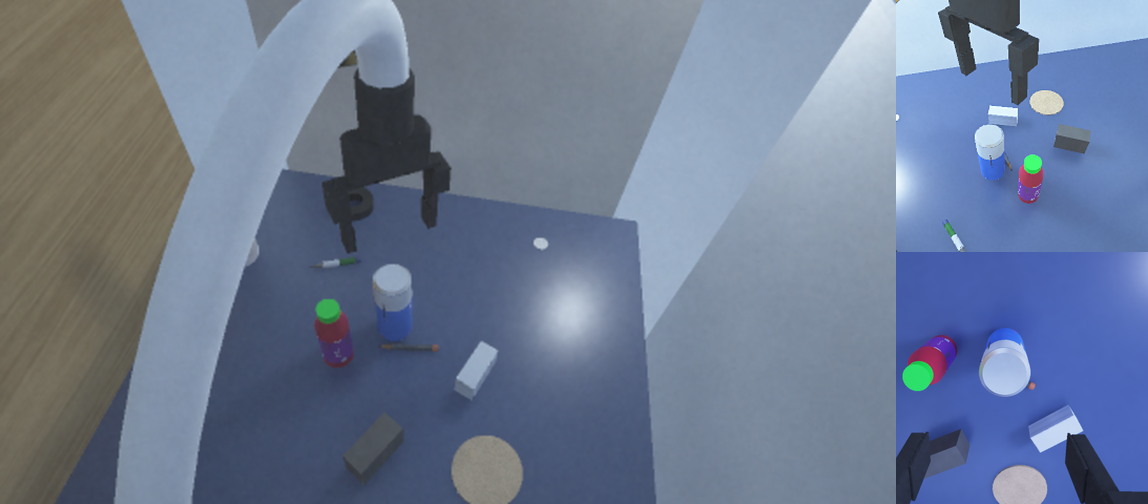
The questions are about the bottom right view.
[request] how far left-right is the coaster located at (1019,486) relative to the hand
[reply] 0.040m right
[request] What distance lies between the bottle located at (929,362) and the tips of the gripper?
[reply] 0.159m
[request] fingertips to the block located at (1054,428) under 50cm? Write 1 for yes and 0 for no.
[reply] 1
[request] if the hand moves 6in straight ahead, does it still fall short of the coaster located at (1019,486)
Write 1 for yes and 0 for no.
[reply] 1
